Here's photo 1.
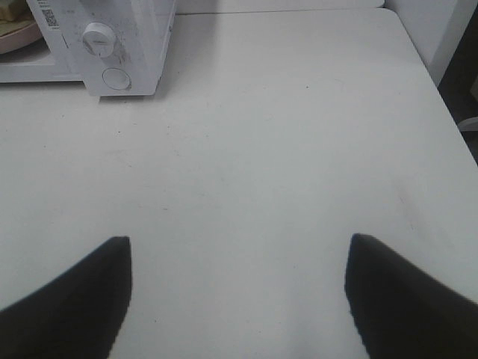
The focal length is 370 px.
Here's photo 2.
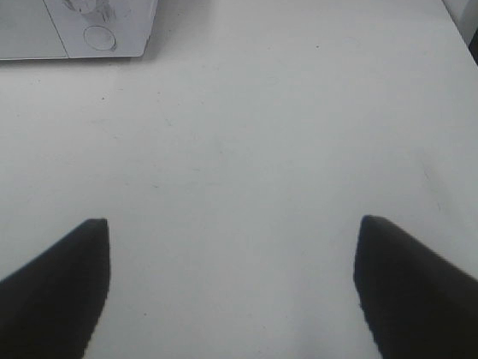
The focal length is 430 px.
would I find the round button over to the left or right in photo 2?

left

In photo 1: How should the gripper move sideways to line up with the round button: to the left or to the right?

left

